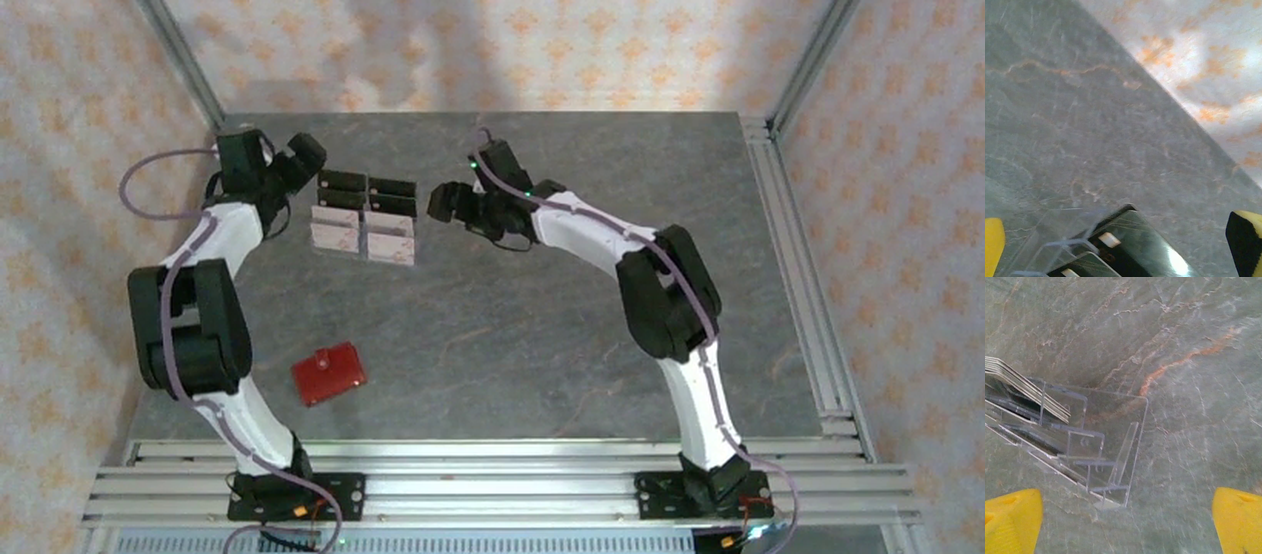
* **lateral gap from the jaws to the glossy black card at (1143, 242):** Right by 1.9 cm
* **fingers to the glossy black card at (1143, 242) forward along the gripper's axis:** 3.2 cm
